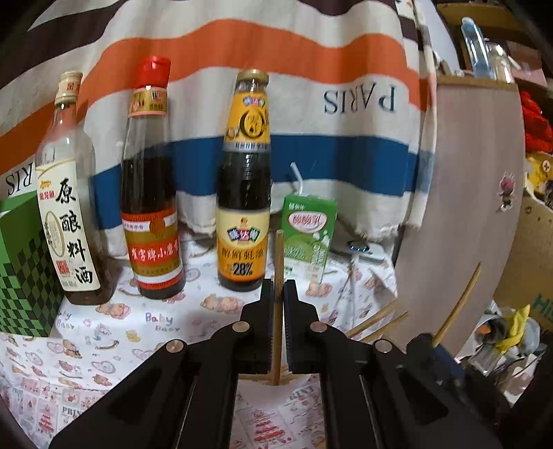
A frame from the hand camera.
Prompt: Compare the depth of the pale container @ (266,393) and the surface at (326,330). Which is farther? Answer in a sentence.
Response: Depth comparison of the pale container @ (266,393) and the surface at (326,330): the farther is the pale container @ (266,393).

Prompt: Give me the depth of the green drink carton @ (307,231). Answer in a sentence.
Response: The camera is separated from the green drink carton @ (307,231) by 25.4 cm.

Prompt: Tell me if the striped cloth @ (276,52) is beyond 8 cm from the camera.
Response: Yes.

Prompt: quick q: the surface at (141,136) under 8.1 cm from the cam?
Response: No.

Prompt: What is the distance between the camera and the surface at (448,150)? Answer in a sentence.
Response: The camera is separated from the surface at (448,150) by 22.4 cm.

